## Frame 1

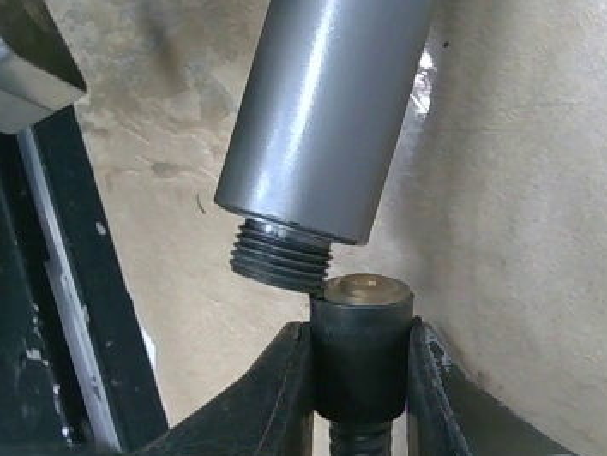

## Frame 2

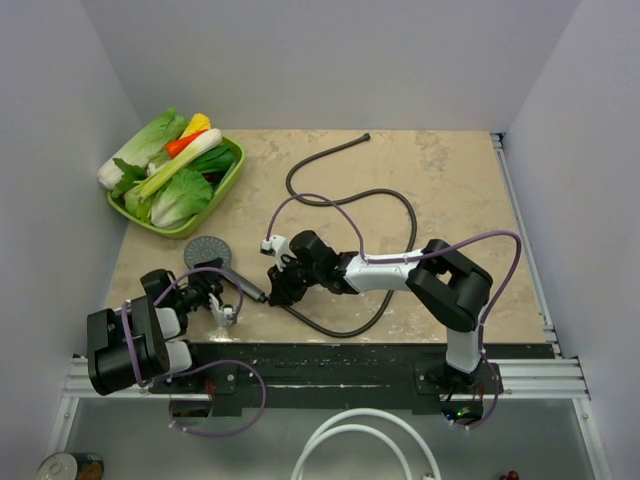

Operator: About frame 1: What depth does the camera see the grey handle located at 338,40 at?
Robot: Around 0.127 m
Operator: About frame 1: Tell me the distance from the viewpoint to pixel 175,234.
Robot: Around 0.219 m
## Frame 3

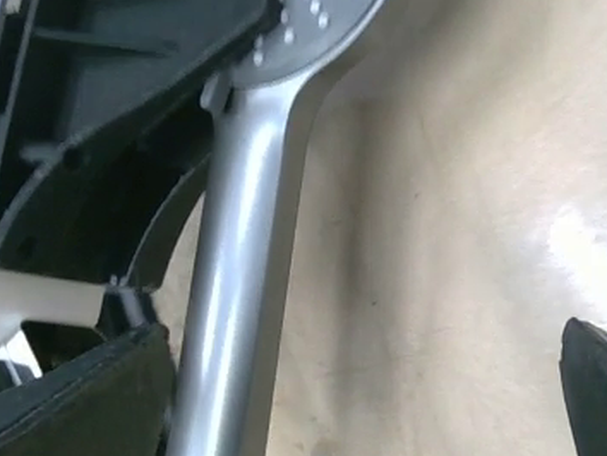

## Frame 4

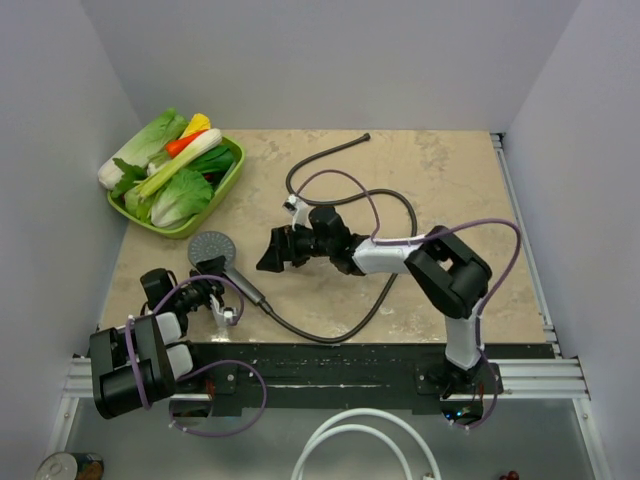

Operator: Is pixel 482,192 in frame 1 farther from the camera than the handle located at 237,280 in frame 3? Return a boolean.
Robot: False
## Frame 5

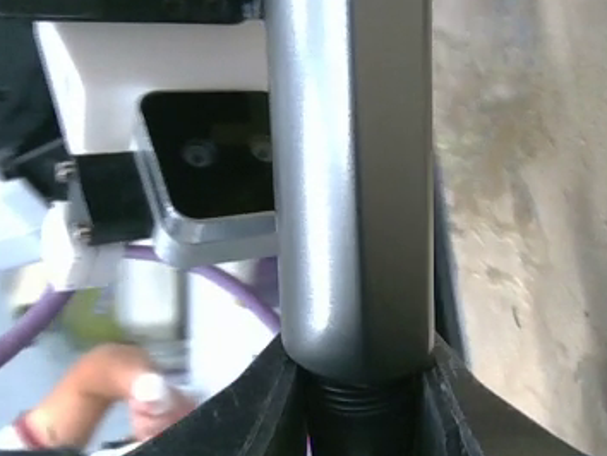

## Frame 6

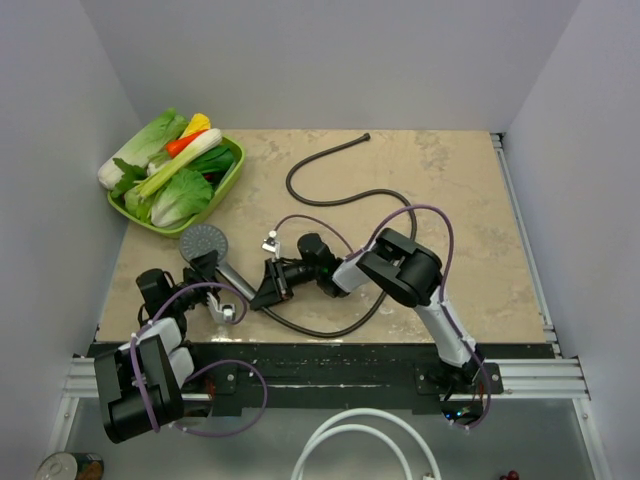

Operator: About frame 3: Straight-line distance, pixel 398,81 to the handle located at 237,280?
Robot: Around 0.102 m
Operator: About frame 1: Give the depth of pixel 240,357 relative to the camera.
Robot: Around 0.205 m
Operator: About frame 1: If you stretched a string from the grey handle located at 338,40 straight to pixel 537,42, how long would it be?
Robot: Around 0.062 m
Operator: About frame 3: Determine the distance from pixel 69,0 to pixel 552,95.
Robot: Around 0.159 m
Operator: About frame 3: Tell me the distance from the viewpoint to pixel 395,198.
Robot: Around 0.250 m
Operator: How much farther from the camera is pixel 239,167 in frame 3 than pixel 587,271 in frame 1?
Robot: 0.059 m
